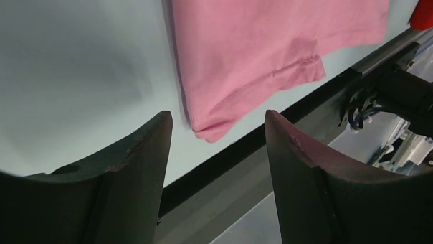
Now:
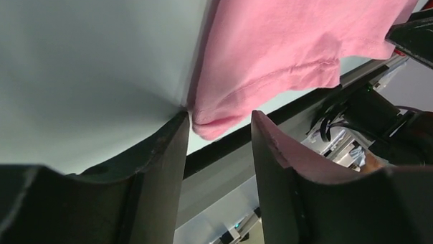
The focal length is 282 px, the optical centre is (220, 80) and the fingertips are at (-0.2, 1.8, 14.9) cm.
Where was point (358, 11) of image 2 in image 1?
[314, 14]
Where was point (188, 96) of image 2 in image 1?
[182, 107]
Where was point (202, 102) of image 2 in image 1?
[194, 114]
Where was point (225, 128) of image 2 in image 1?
[224, 131]
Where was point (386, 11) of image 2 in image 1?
[356, 3]
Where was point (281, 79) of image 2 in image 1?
[266, 83]
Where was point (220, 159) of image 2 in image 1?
[244, 159]
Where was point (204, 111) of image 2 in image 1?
[198, 120]
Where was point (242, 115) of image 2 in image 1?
[235, 119]
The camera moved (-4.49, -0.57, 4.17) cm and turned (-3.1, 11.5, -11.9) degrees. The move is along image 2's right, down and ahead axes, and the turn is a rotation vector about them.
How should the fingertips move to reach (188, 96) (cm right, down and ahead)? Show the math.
In image 1: (182, 107)
Lens distortion: small
With the camera's turn undone = (182, 107) rotated by (3.1, -11.5, 11.9) degrees = (119, 78)
Shift in x = 119 - 188 = -69 px
Pixels from centre = 119 - 220 = -101 px
Depth = (focal length × move right - pixels from centre × move ahead) / shift = (282 × (-4.49) - (-101) × 4.17) / (-69) = (-1266.18 - (-421.17)) / (-69) = -845.01 / (-69) = 12.2 cm
Right of the camera = (x - centre x) × depth / focal length = (188 - 220) × 12.2 / 282 = -1.4 cm
Down from the camera = (y - centre y) × depth / focal length = (96 - 80) × 12.2 / 282 = 0.7 cm
Offset = (right, down, depth) - fingertips = (-1.4, 0.7, 12.2) - (-0.2, 1.8, 14.9) = (-1.2, -1.1, -2.7) cm
Between the fingers? no
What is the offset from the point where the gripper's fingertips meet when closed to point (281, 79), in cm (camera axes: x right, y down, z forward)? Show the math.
In image 1: (266, 83)
Lens distortion: small
With the camera's turn undone = (266, 83) rotated by (3.1, -11.5, 11.9) degrees = (209, 71)
Shift in x = 209 - 281 = -72 px
Pixels from centre = 209 - 220 = -11 px
Depth = (focal length × move right - pixels from centre × move ahead) / shift = (282 × (-4.49) - (-11) × 4.17) / (-72) = (-1266.18 - (-45.87)) / (-72) = -1220.31 / (-72) = 16.9 cm
Right of the camera = (x - centre x) × depth / focal length = (281 - 220) × 16.9 / 282 = 3.7 cm
Down from the camera = (y - centre y) × depth / focal length = (79 - 80) × 16.9 / 282 = -0.1 cm
Offset = (right, down, depth) - fingertips = (3.7, -0.1, 16.9) - (-0.2, 1.8, 14.9) = (3.9, -1.9, 2.0) cm
Between the fingers? no
